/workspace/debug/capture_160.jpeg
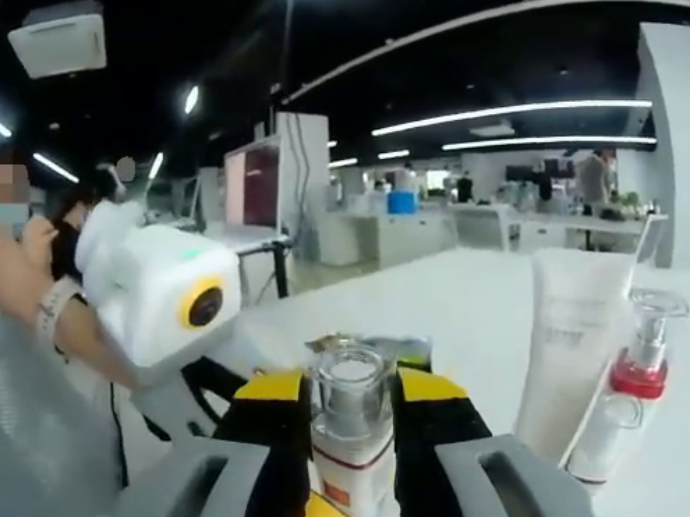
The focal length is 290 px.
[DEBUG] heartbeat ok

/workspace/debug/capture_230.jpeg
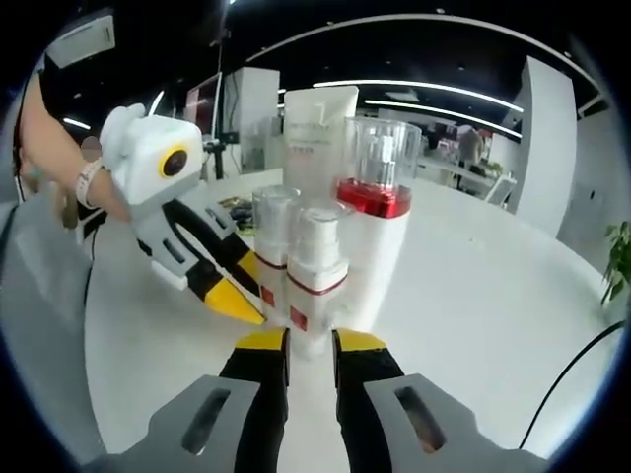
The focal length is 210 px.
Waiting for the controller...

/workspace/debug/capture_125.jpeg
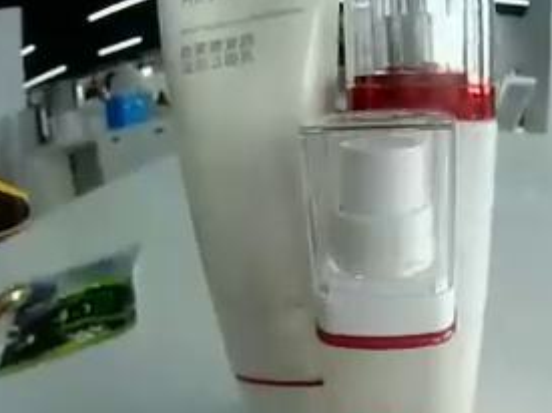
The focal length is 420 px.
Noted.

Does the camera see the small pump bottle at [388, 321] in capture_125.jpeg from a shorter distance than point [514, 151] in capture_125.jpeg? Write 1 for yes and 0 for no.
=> 1
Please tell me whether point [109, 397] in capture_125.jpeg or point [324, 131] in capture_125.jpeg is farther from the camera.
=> point [109, 397] in capture_125.jpeg
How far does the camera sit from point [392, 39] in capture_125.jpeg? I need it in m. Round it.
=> approx. 0.1 m
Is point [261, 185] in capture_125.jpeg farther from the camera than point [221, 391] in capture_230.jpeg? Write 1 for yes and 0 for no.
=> 1
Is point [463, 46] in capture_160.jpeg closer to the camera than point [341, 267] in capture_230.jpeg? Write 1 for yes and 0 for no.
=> 0
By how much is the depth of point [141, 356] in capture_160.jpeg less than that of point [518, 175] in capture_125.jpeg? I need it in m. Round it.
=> 0.4 m
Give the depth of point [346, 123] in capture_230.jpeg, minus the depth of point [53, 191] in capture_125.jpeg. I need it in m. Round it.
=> -3.2 m
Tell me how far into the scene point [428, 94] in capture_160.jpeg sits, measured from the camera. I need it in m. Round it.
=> approx. 3.9 m
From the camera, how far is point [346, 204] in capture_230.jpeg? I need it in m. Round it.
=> approx. 0.1 m
